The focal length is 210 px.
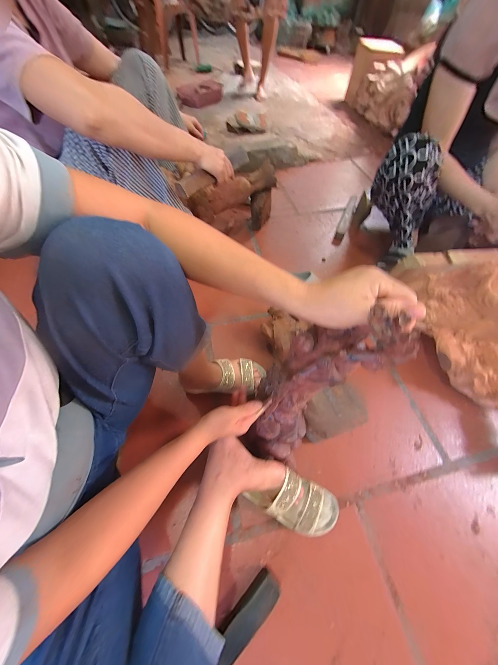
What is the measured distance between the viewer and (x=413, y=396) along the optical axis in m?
0.58

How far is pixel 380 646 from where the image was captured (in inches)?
14.51

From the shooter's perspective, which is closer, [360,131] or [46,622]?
[46,622]

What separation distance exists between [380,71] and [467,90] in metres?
1.36

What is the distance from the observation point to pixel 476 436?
541mm

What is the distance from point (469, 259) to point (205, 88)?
2153 millimetres

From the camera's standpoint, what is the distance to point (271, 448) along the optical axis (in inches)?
17.31

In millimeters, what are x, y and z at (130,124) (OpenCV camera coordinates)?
(-234, -412, 423)

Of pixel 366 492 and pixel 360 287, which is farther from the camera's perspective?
pixel 366 492

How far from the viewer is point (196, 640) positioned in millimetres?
262

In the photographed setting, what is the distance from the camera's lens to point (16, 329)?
17.6cm

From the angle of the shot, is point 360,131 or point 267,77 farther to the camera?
point 267,77

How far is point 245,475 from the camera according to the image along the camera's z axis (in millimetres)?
396

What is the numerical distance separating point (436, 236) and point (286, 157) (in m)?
0.86

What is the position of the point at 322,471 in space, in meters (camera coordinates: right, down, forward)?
(0.171, 0.323, 0.496)

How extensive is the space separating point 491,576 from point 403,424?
280 millimetres

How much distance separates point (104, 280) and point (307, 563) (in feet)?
1.98

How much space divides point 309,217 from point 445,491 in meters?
1.05

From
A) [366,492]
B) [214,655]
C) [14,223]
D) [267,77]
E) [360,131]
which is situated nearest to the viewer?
[14,223]

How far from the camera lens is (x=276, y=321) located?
2.004ft

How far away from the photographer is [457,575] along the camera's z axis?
16.55 inches

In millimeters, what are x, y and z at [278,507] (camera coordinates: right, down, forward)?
(56, 339, 414)

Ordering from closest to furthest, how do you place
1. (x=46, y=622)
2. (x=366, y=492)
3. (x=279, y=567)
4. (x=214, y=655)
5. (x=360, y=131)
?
(x=46, y=622), (x=214, y=655), (x=279, y=567), (x=366, y=492), (x=360, y=131)
